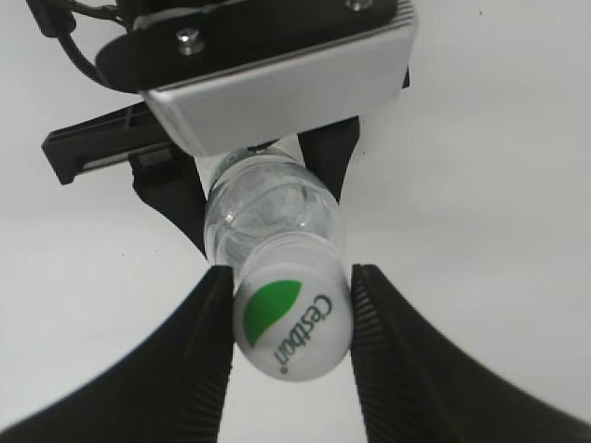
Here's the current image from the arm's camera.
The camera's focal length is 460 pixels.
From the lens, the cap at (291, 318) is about eleven centimetres away.
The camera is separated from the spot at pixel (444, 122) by thirty-two centimetres.
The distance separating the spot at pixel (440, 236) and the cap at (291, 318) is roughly twenty-five centimetres.
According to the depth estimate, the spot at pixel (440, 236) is thirty-four centimetres from the camera.
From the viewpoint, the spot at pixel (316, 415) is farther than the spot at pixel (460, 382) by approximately twenty-seven centimetres.
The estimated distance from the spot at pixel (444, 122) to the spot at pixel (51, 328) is thirty centimetres.
